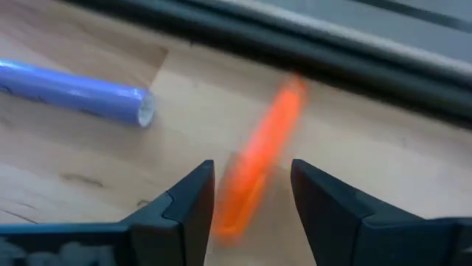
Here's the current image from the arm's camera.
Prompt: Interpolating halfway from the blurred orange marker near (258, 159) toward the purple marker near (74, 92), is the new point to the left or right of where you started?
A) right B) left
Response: B)

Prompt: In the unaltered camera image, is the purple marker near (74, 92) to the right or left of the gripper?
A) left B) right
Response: A)

